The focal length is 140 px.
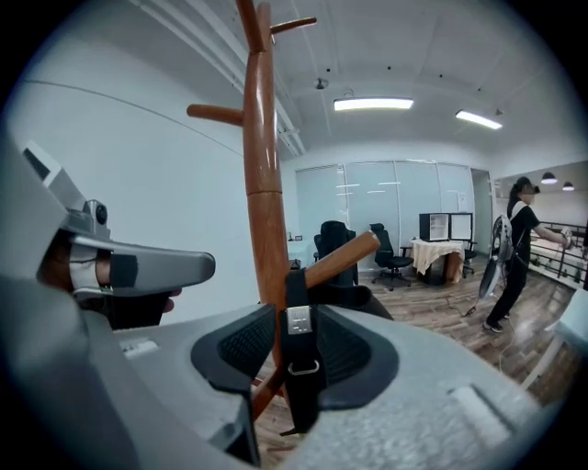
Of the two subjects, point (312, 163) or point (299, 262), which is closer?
point (299, 262)

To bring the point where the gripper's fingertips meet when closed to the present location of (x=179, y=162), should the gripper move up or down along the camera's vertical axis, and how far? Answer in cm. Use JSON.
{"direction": "up", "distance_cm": 62.3}

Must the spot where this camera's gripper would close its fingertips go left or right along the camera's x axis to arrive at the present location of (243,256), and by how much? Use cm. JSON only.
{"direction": "left", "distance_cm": 59.8}

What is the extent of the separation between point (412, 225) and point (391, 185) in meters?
0.90

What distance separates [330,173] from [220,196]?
2204 millimetres

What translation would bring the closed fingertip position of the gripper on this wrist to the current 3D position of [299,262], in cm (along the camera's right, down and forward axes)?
(6.6, 31.8, 174.2)

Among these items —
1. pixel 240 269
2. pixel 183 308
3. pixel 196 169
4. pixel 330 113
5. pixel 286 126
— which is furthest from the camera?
pixel 330 113

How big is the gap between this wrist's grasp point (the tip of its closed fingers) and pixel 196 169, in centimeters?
135.0

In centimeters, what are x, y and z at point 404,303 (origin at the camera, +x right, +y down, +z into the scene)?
(143.7, 89.5, 144.2)

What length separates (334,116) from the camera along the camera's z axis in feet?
7.30

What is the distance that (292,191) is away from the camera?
287.2 centimetres

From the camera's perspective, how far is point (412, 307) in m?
1.31

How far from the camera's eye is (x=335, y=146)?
8.221 feet

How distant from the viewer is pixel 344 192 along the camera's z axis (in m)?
2.62

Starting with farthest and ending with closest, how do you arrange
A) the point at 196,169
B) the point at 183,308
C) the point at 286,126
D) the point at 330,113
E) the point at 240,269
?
the point at 330,113 → the point at 286,126 → the point at 240,269 → the point at 196,169 → the point at 183,308

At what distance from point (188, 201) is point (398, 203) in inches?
126.46

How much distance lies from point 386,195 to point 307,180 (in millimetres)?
1625

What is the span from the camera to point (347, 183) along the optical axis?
257.4 cm

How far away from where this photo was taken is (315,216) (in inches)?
112.02

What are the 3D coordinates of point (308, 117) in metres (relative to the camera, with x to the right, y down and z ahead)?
(0.263, -2.458, 2.378)

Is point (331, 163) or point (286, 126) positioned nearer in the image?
point (286, 126)

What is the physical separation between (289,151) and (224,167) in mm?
1959

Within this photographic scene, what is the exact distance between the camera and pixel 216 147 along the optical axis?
1148mm

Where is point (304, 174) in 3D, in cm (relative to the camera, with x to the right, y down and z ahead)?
(18.9, -128.3, 278.3)

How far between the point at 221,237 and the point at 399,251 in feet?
10.11

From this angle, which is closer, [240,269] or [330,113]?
[240,269]

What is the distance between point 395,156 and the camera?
2205 mm
